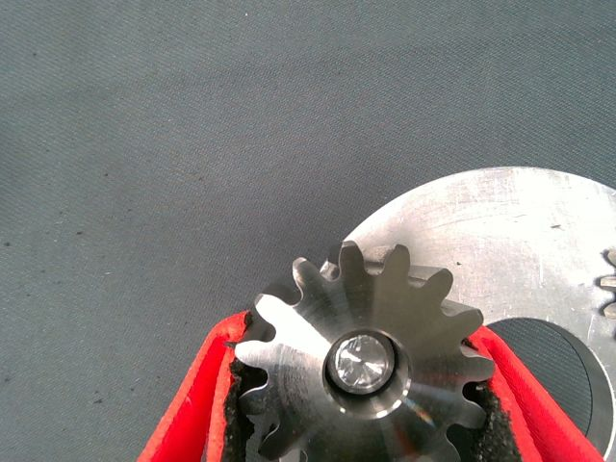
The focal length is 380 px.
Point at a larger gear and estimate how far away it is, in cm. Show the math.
Position in the image: (371, 350)
Opposite edges: (236, 352), (474, 352)
Apparent size = 474 − 236 = 238 px
Physical size ≈ 4.6 cm
Depth = focal length × physical size ÷ apparent size = 380 × 4.6 ÷ 238 = 7.3 cm
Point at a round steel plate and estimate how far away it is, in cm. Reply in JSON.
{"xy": [500, 249], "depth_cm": 10.9}
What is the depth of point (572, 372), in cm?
11.4
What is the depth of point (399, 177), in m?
0.12
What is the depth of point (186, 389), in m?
0.07
